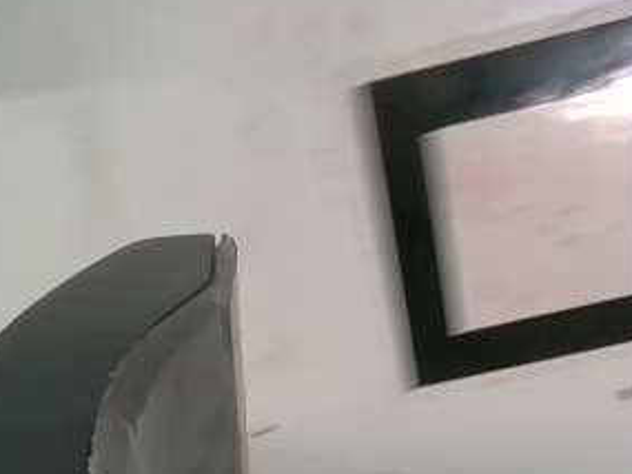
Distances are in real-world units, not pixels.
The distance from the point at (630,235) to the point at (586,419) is 0.07 m.
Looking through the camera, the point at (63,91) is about 0.24 m away.
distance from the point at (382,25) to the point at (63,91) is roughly 0.09 m
